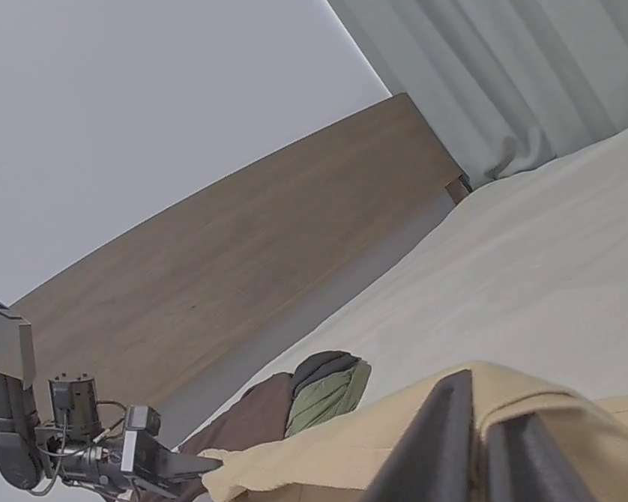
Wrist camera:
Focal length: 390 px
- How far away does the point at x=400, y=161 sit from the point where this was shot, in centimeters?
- 130.4 centimeters.
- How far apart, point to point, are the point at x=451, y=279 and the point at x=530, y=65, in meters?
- 0.710 meters.
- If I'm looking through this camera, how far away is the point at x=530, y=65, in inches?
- 35.8 inches.
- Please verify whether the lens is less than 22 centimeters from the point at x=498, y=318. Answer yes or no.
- No.
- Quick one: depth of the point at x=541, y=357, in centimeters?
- 33.4 centimeters.
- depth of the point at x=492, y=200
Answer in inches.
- 40.2 inches.
